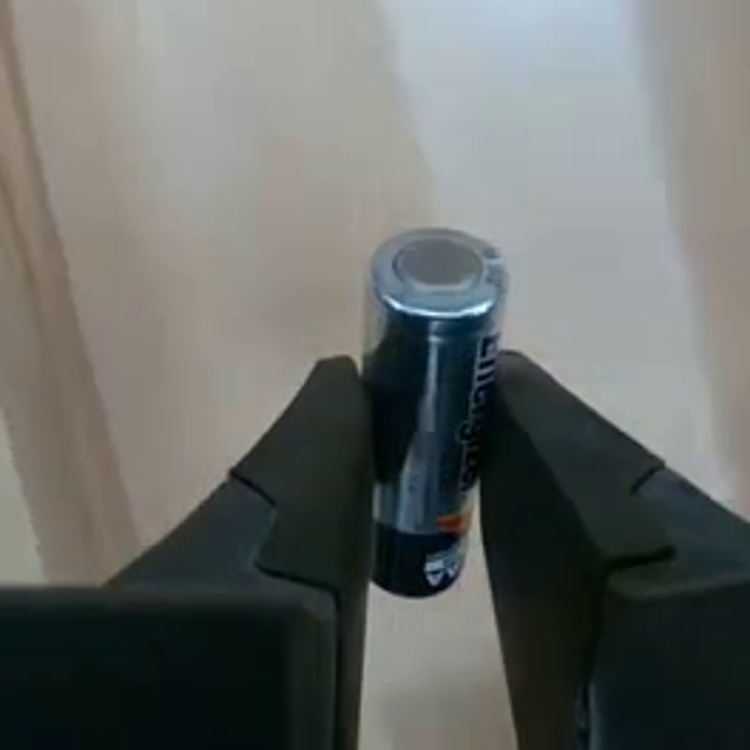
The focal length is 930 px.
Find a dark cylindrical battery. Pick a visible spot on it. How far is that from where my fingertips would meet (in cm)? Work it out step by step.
Where the fingertips would meet: at (399, 401), depth ≈ 10.9 cm
Dark cylindrical battery: at (430, 404), depth ≈ 9.2 cm
Forward = object depth - fingertip depth = 9.2 - 10.9 = -1.7 cm
Right of the fingertips ≈ 0.1 cm
Down from the fingertips ≈ -0.2 cm
Distance = sqrt(forward^2 + right^2 + down^2) = sqrt((-1.7)^2 + 0.1^2 + (-0.2)^2) = 1.7 cm
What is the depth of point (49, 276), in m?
0.167
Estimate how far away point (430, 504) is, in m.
0.098
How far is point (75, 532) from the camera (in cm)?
17.3
